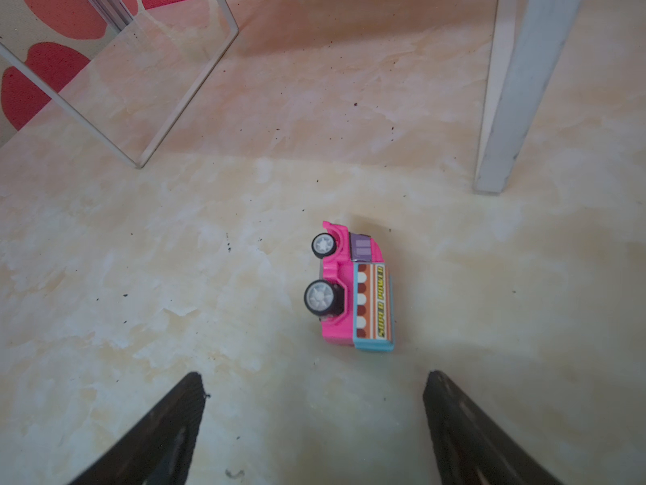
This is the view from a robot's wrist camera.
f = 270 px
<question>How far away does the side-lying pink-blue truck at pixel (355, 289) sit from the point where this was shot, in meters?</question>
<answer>Roughly 0.109 m.</answer>
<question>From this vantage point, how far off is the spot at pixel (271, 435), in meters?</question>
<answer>0.119 m.</answer>
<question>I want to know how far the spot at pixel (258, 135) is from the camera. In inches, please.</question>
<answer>I'd estimate 8.6 in.</answer>
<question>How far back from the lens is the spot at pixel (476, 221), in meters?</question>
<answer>The depth is 0.136 m.</answer>
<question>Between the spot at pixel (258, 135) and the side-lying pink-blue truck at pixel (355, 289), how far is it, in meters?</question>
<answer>Estimated: 0.162 m.</answer>
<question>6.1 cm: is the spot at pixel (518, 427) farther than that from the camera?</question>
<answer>yes</answer>
